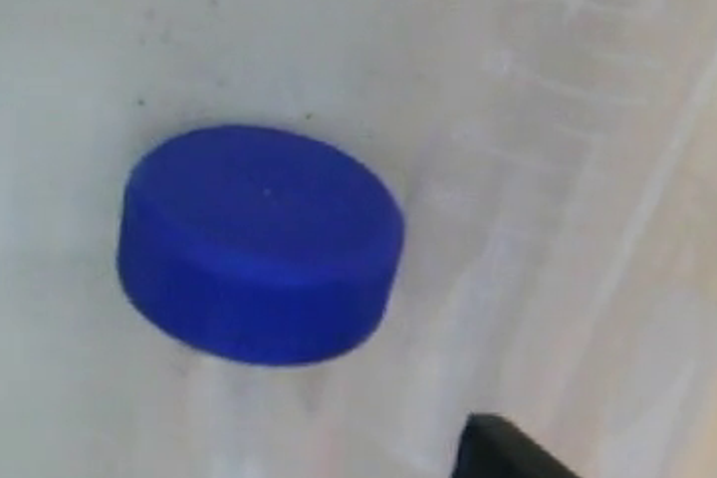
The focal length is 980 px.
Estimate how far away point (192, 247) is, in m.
0.110
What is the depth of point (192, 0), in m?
0.122
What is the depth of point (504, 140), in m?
0.131
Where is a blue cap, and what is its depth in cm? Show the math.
Position in the image: (257, 234)
Endpoints: (124, 212), (392, 279)
Span in pixels = sqrt((392 - 124)^2 + (279 - 212)^2) = 276 px
Physical span: about 3.3 cm
Distance = focal length * physical span / span in pixels = 980 * 3.3 / 276 = 11.7 cm
